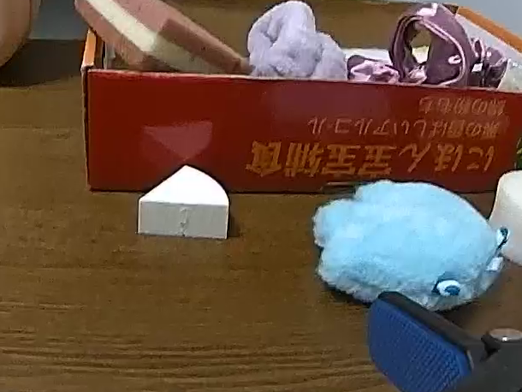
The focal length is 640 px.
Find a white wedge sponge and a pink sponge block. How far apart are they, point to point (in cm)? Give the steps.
White wedge sponge: at (185, 208), depth ≈ 31.1 cm
Pink sponge block: at (145, 26), depth ≈ 32.6 cm
Offset across the image ≈ 9.3 cm
Depth offset = 32.6 − 31.1 = 1.5 cm
Straight-line distance = √(offset across the image² + depth offset²) = √(9.3² + 1.5²) = 9.4 cm
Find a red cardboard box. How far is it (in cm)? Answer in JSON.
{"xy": [341, 138], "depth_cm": 34.4}
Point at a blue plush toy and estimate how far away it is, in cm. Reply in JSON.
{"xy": [406, 245], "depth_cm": 25.9}
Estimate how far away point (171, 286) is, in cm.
28.2
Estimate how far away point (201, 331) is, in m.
0.26
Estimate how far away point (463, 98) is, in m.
0.34
